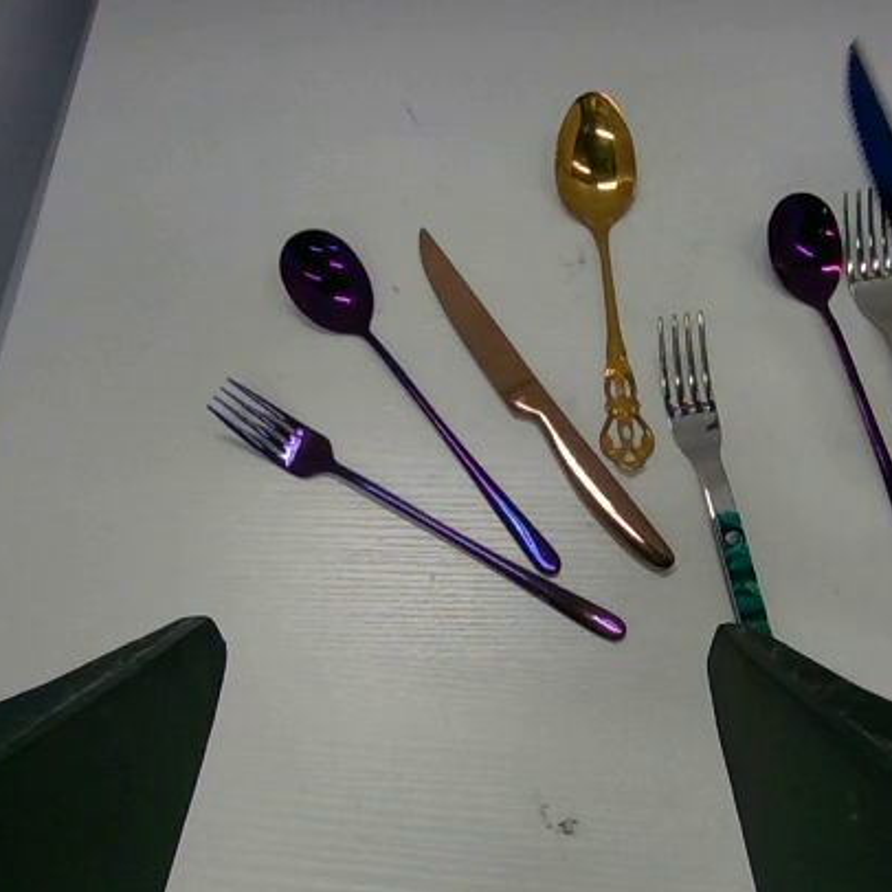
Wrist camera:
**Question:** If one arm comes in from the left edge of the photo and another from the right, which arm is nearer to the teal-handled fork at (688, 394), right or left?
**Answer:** right

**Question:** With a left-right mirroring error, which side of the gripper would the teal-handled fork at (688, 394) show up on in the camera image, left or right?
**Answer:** left

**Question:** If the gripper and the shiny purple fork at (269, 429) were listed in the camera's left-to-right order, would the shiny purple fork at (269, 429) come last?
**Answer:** no

